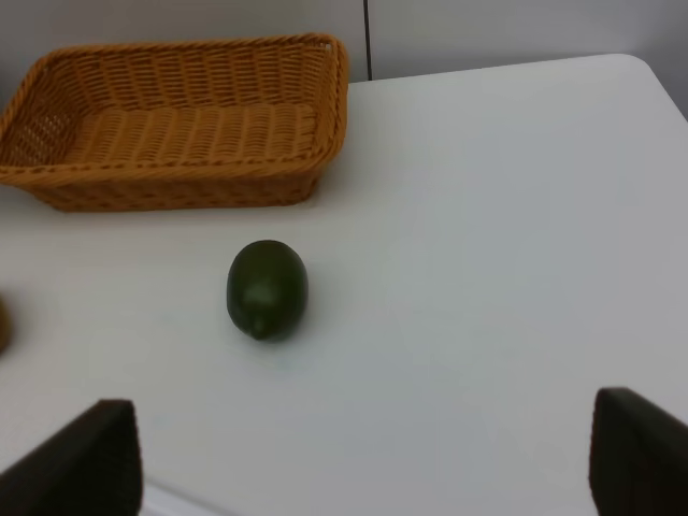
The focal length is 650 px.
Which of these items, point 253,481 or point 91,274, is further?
point 91,274

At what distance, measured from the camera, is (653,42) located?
642 millimetres

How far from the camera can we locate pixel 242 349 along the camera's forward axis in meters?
0.446

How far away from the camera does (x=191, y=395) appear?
16.74 inches

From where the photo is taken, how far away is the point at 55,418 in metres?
0.423

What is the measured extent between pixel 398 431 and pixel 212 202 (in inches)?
9.82

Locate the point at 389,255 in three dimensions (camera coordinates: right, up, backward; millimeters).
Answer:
(37, 5, -494)

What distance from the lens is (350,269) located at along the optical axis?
488mm

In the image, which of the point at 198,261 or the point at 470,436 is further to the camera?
the point at 198,261

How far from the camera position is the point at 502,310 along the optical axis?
1.474 ft

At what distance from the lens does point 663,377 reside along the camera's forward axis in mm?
404

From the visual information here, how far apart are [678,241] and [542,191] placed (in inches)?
4.16

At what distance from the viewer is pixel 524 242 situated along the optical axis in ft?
1.611

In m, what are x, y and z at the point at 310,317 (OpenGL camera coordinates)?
(-0.022, -0.039, -0.460)

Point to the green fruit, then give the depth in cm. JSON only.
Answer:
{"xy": [267, 288], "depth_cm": 41.6}

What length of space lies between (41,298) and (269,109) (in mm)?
279

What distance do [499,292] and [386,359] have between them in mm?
97

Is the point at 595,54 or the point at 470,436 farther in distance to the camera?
the point at 595,54
